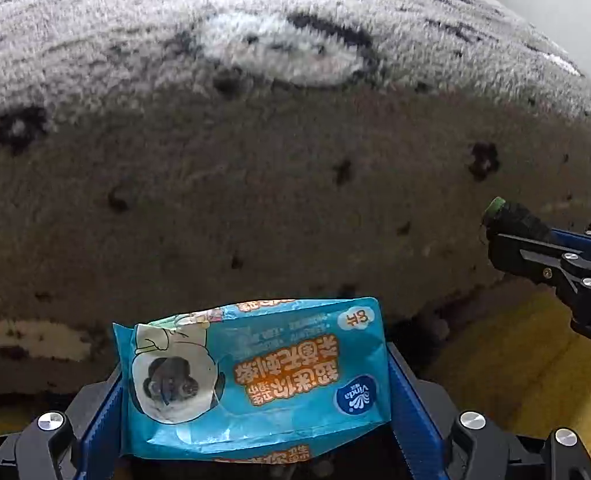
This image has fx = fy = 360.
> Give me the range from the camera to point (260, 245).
16.8 centimeters
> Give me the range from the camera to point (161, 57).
13.8 centimeters
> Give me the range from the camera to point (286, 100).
14.7 centimeters
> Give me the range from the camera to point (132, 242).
14.2 centimeters
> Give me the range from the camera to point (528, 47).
30.8 centimeters
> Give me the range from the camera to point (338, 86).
15.5 centimeters
